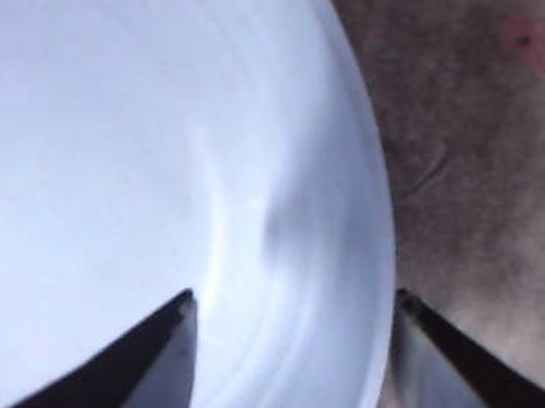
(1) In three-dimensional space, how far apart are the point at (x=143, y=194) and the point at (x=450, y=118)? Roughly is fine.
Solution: about 7 centimetres
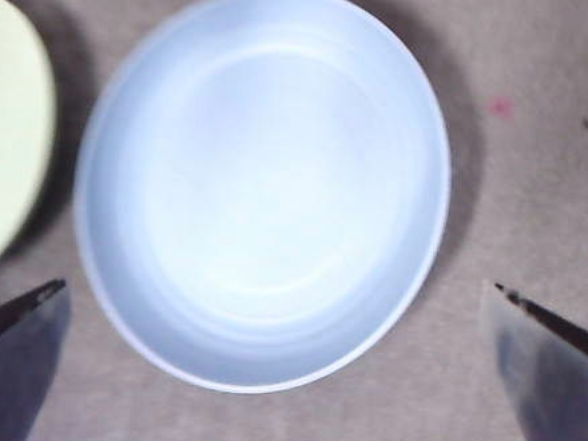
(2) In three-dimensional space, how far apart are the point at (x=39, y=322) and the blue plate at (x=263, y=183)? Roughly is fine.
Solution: about 21 centimetres
